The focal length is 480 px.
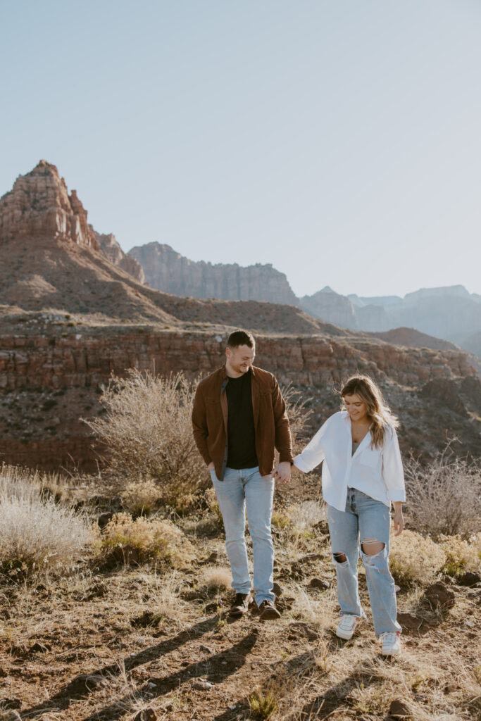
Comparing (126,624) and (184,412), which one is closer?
(126,624)

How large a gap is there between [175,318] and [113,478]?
38717 mm

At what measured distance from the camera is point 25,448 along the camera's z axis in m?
23.9

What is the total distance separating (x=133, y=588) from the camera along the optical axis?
12.8 feet

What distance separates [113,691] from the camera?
2.51 meters

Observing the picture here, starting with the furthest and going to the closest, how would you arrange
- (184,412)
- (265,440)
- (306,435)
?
(306,435) > (184,412) > (265,440)

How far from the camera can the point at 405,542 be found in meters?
4.74

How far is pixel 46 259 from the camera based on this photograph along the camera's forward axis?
1993 inches

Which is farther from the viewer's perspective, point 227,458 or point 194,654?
point 227,458

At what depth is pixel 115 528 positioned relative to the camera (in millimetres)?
4668

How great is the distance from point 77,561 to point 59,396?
25.1m

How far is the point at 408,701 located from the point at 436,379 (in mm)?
33986

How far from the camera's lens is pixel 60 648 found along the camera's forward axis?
2961 mm

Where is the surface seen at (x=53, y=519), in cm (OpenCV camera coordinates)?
(-169, 144, 438)

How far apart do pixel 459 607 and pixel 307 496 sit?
4427 millimetres

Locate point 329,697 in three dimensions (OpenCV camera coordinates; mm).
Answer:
(461, 1752, 2504)

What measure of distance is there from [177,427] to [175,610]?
3915mm

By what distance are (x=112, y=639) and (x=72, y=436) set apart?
2356 centimetres

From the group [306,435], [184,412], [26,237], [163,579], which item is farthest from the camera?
[26,237]

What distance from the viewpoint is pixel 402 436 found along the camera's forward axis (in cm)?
2664

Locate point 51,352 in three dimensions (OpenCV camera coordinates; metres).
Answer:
(-11.53, -0.49, 29.42)

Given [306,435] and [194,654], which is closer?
[194,654]

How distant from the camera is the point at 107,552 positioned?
4.48 metres
